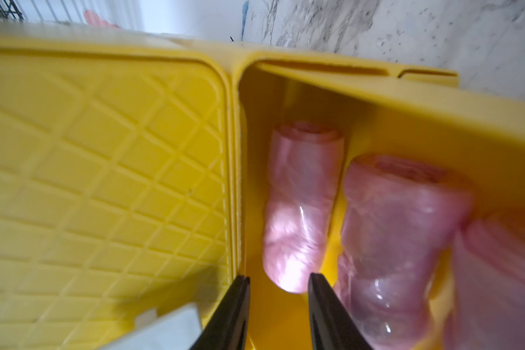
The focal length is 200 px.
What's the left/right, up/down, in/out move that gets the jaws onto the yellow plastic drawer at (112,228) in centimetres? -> 4.5 cm left / 5.1 cm up / 2.1 cm back
